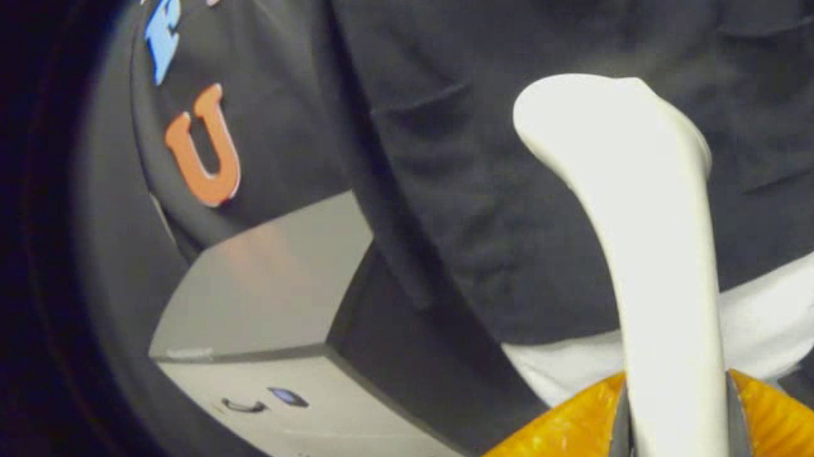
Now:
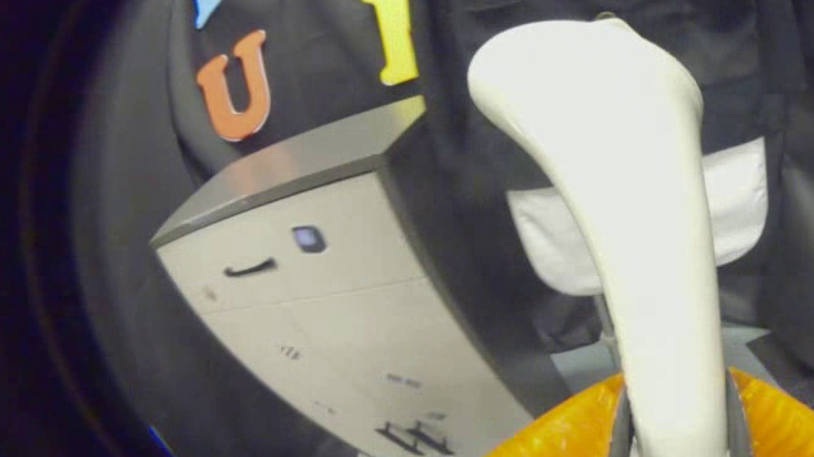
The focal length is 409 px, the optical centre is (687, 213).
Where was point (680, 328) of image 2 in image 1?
moved
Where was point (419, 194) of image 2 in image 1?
[395, 345]
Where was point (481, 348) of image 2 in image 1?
out of view
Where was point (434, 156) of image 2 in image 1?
[408, 276]
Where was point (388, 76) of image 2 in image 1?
hidden
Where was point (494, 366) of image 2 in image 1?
out of view
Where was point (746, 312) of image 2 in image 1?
hidden
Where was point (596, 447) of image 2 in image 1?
on the gripper
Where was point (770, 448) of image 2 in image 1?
on the gripper
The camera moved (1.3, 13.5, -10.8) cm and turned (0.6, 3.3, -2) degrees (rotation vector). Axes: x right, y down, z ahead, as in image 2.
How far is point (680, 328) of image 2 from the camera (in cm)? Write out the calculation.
Same point in image 1: it moved, so can't triangulate
Depth by eye: about 11.7 cm
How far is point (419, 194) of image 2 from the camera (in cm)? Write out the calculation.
Same point in image 1: (395, 345)
Lens distortion: too large to triangulate
Depth by eye: about 33.4 cm
